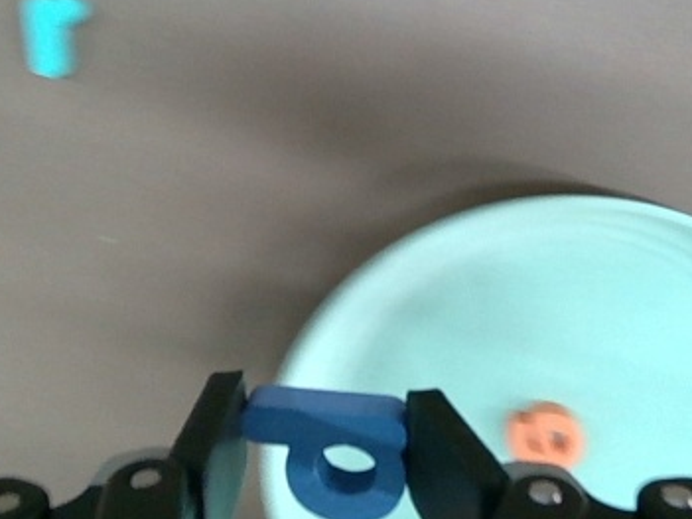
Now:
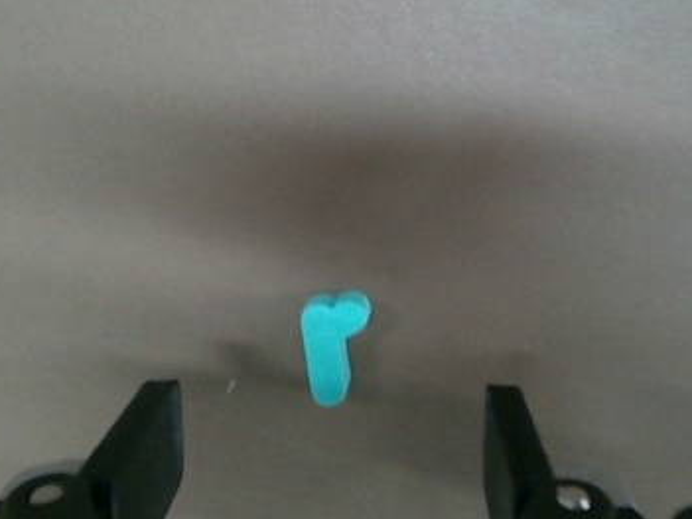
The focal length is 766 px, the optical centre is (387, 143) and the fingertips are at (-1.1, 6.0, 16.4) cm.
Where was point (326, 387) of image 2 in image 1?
[45, 60]
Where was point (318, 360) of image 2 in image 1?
[37, 39]
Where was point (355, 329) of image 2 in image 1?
[74, 20]
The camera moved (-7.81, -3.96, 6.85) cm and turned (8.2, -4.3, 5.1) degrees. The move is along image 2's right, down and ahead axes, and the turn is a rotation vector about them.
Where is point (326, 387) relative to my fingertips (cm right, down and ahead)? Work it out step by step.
Match in image 1: (45, 60)
Lens distortion: small
Without the rotation = (45, 60) rotated by (-8.2, 4.3, -5.1) degrees = (112, 198)
Disparity in x = 112 - 326 = -214 px
Pixels from centre = 112 - 387 = -275 px
Depth = (focal length · move right - pixels from centre · move ahead) / disparity = (766 · (-7.81) - (-275) · 6.85) / (-214) = (-5982.46 - (-1883.75)) / (-214) = -4098.71 / (-214) = 19.2 cm
Right of the camera = (x - centre x) · depth / focal length = (326 - 387) · 19.2 / 766 = -1.5 cm
Down from the camera = (y - centre y) · depth / focal length = (387 - 143) · 19.2 / 766 = 6.1 cm
From the fingertips = (right, down, depth) - fingertips = (-1.5, 6.1, 19.2) - (-1.1, 6.0, 16.4) = (-0.4, 0.1, 2.8) cm
Between the fingers? no
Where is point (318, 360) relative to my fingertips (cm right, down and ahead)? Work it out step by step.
Match in image 1: (37, 39)
Lens distortion: small
Without the rotation = (37, 39) rotated by (-8.2, 4.3, -5.1) degrees = (104, 178)
Disparity in x = 104 - 318 = -214 px
Pixels from centre = 104 - 387 = -283 px
Depth = (focal length · move right - pixels from centre · move ahead) / disparity = (766 · (-7.81) - (-283) · 6.85) / (-214) = (-5982.46 - (-1938.55)) / (-214) = -4043.91 / (-214) = 18.9 cm
Right of the camera = (x - centre x) · depth / focal length = (318 - 387) · 18.9 / 766 = -1.7 cm
Down from the camera = (y - centre y) · depth / focal length = (360 - 143) · 18.9 / 766 = 5.4 cm
From the fingertips = (right, down, depth) - fingertips = (-1.7, 5.4, 18.9) - (-1.1, 6.0, 16.4) = (-0.6, -0.6, 2.5) cm
Between the fingers? no
